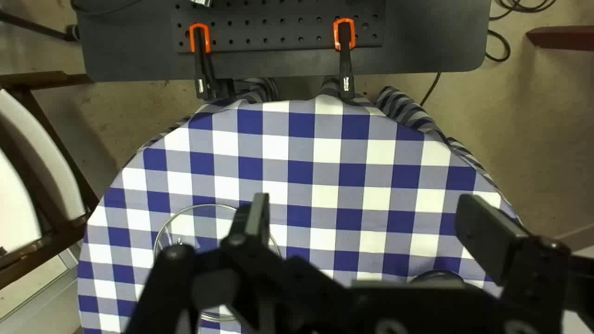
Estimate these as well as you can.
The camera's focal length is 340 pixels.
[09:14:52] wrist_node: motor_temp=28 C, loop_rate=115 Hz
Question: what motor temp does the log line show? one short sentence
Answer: the motor temp is 28 c.

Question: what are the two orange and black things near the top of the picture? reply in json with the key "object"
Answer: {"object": "clamps"}

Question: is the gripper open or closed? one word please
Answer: open

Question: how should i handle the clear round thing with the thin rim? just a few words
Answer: gently, don't drop it

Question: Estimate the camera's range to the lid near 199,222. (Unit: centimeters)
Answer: 63.2 centimeters.

